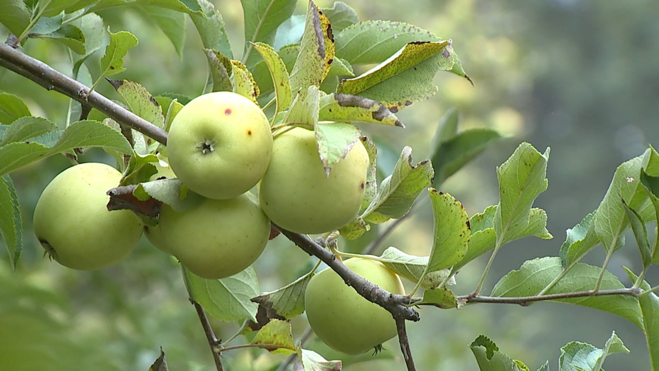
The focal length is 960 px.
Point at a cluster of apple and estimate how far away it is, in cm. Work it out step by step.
Pixel: (229, 210)
Endpoints: (57, 176), (397, 277)
Span in the image = sqrt((397 - 57)**2 + (277 - 176)**2) = 355 px
Real span ~ 21.8 cm
Depth = focal length * real span / span in the image = 960 * 21.8 / 355 = 59.0 cm
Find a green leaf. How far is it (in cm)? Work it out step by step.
Pixel: (569, 283)
Endpoints: (505, 275), (638, 303)
Span in the image = sqrt((638 - 505)**2 + (303 - 275)**2) = 136 px
Real span ~ 9.4 cm
Depth = focal length * real span / span in the image = 960 * 9.4 / 136 = 66.4 cm
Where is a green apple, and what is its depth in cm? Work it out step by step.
Pixel: (312, 185)
Endpoints: (263, 179), (363, 191)
Span in the image = sqrt((363 - 263)**2 + (191 - 179)**2) = 101 px
Real span ~ 6.1 cm
Depth = focal length * real span / span in the image = 960 * 6.1 / 101 = 58.0 cm
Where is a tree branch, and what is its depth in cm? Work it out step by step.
Pixel: (547, 298)
Endpoints: (420, 303), (642, 292)
Span in the image = sqrt((642 - 420)**2 + (303 - 292)**2) = 222 px
Real span ~ 15.0 cm
Depth = focal length * real span / span in the image = 960 * 15.0 / 222 = 64.9 cm
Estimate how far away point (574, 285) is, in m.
0.66
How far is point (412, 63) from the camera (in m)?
0.61
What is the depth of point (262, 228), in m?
0.60
